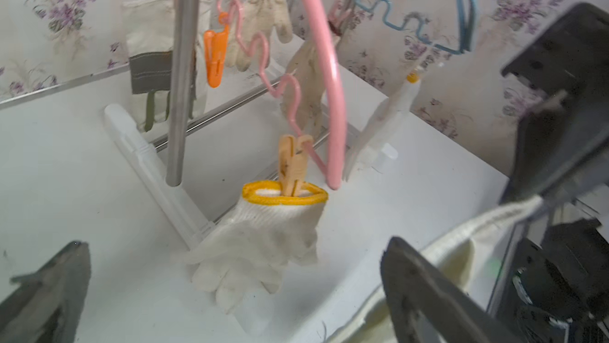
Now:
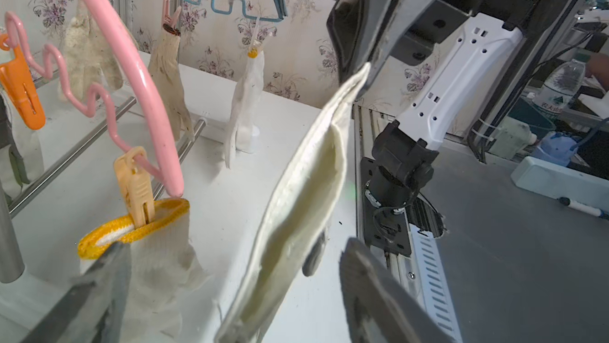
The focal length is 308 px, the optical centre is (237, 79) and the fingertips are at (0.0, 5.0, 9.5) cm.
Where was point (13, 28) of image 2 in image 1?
[233, 10]
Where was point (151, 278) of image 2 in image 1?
[278, 238]
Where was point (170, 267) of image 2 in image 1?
[295, 238]
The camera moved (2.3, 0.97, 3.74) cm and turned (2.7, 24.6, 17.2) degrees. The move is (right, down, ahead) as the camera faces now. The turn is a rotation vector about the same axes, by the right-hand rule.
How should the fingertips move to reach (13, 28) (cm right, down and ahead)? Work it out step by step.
Same point in image 1: (233, 10)
Lens distortion: small
Corrected for the turn = (233, 10) rotated by (-2.7, -24.6, -17.2) degrees = (72, 44)
Disparity in x = 72 - 13 = 59 px
Pixels from centre = 72 - 237 = -165 px
Depth = (focal length · move right - pixels from centre · move ahead) / disparity = (308 · 2.3 - (-165) · 3.74) / 59 = (708.4 - (-617.1)) / 59 = 1325.5 / 59 = 22.5 cm
Right of the camera ≈ -16.4 cm
Down from the camera ≈ -3.5 cm
From the fingertips = (right, down, depth) - fingertips = (-16.4, -3.5, 22.5) - (0.0, 5.0, 9.5) = (-16.4, -8.5, 13.0) cm
Is that point where the fingertips would close? no
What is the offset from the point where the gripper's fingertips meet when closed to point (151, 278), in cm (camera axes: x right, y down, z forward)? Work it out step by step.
Same point in image 1: (278, 238)
Lens distortion: small, but non-square pixels can throw off triangulation
Depth ≈ 22.8 cm
Right of the camera ≈ -6.4 cm
Down from the camera ≈ 13.8 cm
From the fingertips = (right, down, depth) - fingertips = (-6.4, 13.8, 22.8) - (0.0, 5.0, 9.5) = (-6.4, 8.8, 13.3) cm
Is that point where the fingertips would close? no
